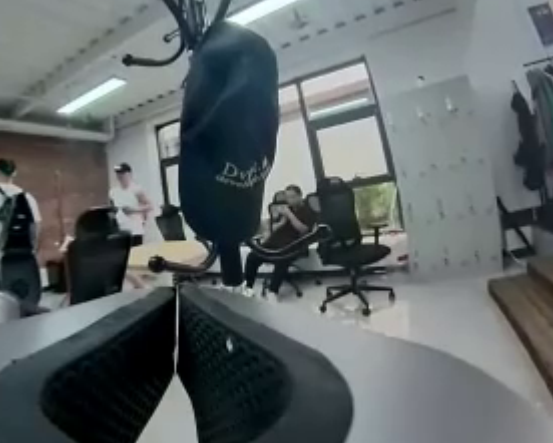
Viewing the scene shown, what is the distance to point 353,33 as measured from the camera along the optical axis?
3.207 m

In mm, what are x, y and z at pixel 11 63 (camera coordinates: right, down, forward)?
(-2772, -1611, 2065)

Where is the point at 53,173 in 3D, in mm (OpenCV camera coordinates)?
(-3276, -588, 3630)

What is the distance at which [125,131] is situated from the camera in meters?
4.411

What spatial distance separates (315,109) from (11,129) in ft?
13.810

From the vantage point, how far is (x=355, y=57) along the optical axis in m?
3.284

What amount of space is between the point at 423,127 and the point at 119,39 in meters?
3.047

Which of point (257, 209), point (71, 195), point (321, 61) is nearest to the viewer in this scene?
point (257, 209)

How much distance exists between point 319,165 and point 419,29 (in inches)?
77.63

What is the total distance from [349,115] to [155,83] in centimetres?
267.3

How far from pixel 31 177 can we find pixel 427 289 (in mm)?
4977

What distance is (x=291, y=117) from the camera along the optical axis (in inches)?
154.64

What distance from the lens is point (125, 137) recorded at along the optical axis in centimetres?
443.1

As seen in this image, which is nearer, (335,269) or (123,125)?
(335,269)

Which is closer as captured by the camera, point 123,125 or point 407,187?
point 407,187

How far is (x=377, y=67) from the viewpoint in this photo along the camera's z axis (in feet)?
10.532

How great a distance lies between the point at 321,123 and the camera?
379.8cm

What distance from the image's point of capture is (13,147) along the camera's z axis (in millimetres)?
3063

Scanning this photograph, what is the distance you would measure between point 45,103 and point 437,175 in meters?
4.637

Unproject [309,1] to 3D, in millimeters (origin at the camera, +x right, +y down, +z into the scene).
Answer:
(462, -2114, 2564)

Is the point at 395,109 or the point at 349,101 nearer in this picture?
the point at 395,109

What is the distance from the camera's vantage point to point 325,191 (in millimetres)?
3297

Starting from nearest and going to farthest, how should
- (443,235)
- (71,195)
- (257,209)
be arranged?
(257,209)
(443,235)
(71,195)
